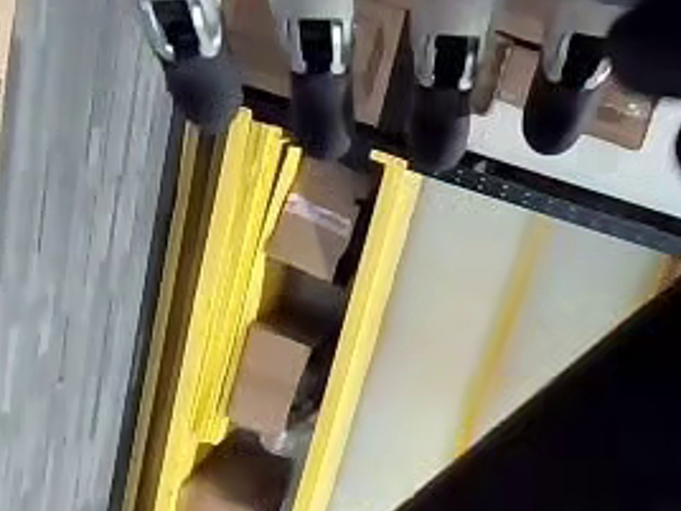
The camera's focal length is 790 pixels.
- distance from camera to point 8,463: 1.6 metres
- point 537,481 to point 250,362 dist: 1.8 metres
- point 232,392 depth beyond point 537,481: 1.8 metres
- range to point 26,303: 1.5 metres
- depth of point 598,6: 0.2 metres
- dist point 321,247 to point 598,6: 1.7 metres
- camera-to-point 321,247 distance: 1.9 metres
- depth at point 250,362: 2.0 metres
